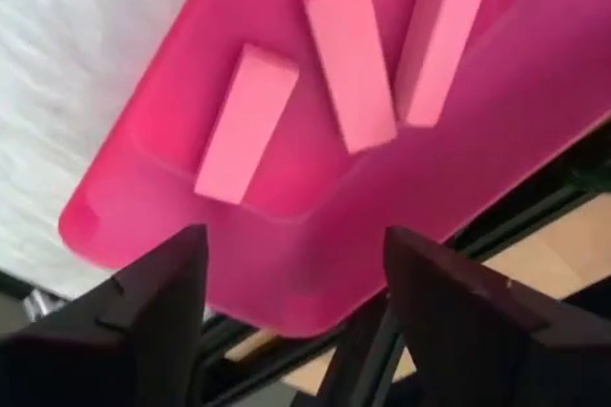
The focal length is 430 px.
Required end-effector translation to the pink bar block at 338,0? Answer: Right by 1.8 cm, up by 5.8 cm and forward by 7.8 cm.
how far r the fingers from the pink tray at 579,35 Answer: Approx. 12.9 cm.
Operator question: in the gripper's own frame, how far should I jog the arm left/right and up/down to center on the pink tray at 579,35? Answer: Right by 10.2 cm and up by 4.7 cm.
